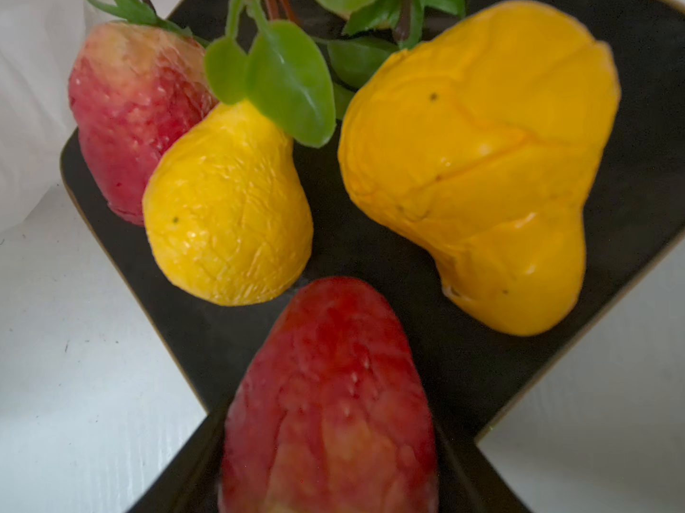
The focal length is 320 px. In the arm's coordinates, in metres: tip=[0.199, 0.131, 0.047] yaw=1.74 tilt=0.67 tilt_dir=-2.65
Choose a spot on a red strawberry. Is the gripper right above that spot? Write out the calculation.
Red strawberry: pixel (329, 385)
Spot straight below the gripper: (325, 411)
Offset right in the picture ~ 0.007 m
Offset up in the picture ~ 0.014 m
Picture right, in the arm's axes = (cos(yaw), sin(yaw)) = (cos(1.74), sin(1.74)) = (-0.168, 0.986)
Picture up, in the arm's axes = (-sin(yaw), cos(yaw)) = (-0.986, -0.168)
Move = offset right * picture right + offset up * picture up = 0.007 * (-0.168, 0.986) + 0.014 * (-0.986, -0.168) = (-0.015, 0.005) m
New position = tip + move = (0.199, 0.131) + (-0.015, 0.005) = (0.184, 0.136) m
Distance to move = sqrt((-0.015)**2 + 0.005**2) = 0.016 m
Lined up (within 0.02 m)? 0.016 < 0.02, so yes
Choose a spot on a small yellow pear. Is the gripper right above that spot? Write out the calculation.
Small yellow pear: pixel (227, 207)
Spot straight below the gripper: (325, 411)
Offset right in the picture ~ -0.022 m
Offset up in the picture ~ 0.055 m
Picture right, in the arm's axes = (cos(yaw), sin(yaw)) = (cos(1.74), sin(1.74)) = (-0.168, 0.986)
Picture up, in the arm's axes = (-sin(yaw), cos(yaw)) = (-0.986, -0.168)
Move = offset right * picture right + offset up * picture up = -0.022 * (-0.168, 0.986) + 0.055 * (-0.986, -0.168) = (-0.051, -0.031) m
New position = tip + move = (0.199, 0.131) + (-0.051, -0.031) = (0.148, 0.100) m
Distance to move = sqrt((-0.051)**2 + (-0.031)**2) = 0.060 m
Lined up (within 0.02 m)? 0.060 >= 0.02, so no
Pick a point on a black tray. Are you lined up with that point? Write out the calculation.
Black tray: pixel (678, 123)
Spot straight below the gripper: (325, 411)
Offset right in the picture ~ 0.107 m
Offset up in the picture ~ 0.079 m
Picture right, in the arm's axes = (cos(yaw), sin(yaw)) = (cos(1.74), sin(1.74)) = (-0.168, 0.986)
Picture up, in the arm's axes = (-sin(yaw), cos(yaw)) = (-0.986, -0.168)
Move = offset right * picture right + offset up * picture up = 0.107 * (-0.168, 0.986) + 0.079 * (-0.986, -0.168) = (-0.096, 0.092) m
New position = tip + move = (0.199, 0.131) + (-0.096, 0.092) = (0.103, 0.223) m
Distance to move = sqrt((-0.096)**2 + 0.092**2) = 0.133 m
Lined up (within 0.02 m)? 0.133 >= 0.02, so no
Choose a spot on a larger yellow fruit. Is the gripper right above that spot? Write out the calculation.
Larger yellow fruit: pixel (485, 162)
Spot straight below the gripper: (325, 411)
Offset right in the picture ~ 0.041 m
Offset up in the picture ~ 0.056 m
Picture right, in the arm's axes = (cos(yaw), sin(yaw)) = (cos(1.74), sin(1.74)) = (-0.168, 0.986)
Picture up, in the arm's axes = (-sin(yaw), cos(yaw)) = (-0.986, -0.168)
Move = offset right * picture right + offset up * picture up = 0.041 * (-0.168, 0.986) + 0.056 * (-0.986, -0.168) = (-0.062, 0.031) m
New position = tip + move = (0.199, 0.131) + (-0.062, 0.031) = (0.137, 0.162) m
Distance to move = sqrt((-0.062)**2 + 0.031**2) = 0.069 m
Lined up (within 0.02 m)? 0.069 >= 0.02, so no
